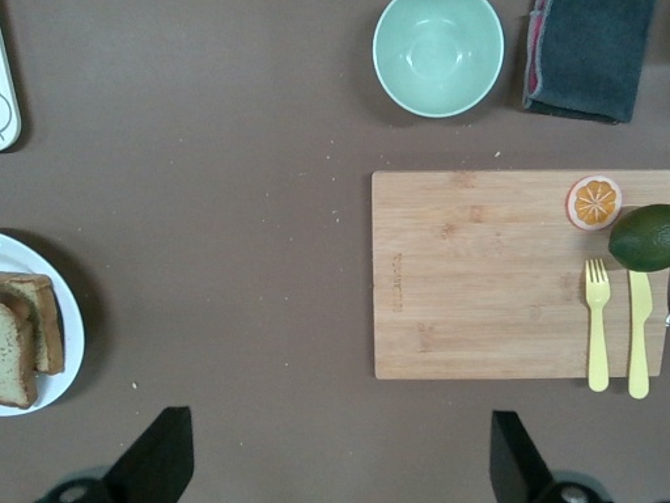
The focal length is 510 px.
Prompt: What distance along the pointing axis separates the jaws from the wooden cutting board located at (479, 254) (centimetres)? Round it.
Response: 39 cm

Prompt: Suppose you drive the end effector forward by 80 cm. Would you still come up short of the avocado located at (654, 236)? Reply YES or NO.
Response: NO

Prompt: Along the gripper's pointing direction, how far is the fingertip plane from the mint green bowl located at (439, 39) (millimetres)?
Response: 360 mm

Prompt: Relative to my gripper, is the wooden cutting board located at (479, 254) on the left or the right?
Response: right

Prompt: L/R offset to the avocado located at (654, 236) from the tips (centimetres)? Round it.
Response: 28 cm right

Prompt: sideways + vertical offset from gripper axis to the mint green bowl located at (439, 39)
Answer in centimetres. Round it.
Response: 7 cm right; 21 cm up

